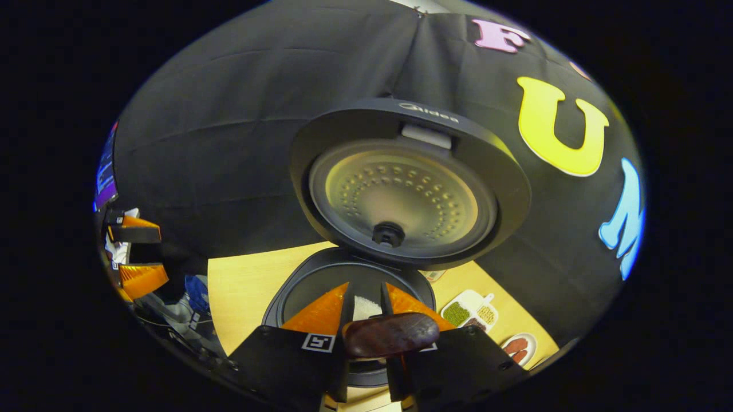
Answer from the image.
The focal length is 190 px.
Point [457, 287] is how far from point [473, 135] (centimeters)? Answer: 50.5 centimeters
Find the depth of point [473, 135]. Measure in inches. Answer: 3.7 inches
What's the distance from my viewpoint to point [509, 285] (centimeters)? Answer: 43.8 centimeters
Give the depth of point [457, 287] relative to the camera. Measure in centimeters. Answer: 44.3 centimeters
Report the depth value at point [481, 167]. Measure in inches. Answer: 4.3 inches
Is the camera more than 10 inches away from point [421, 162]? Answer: no
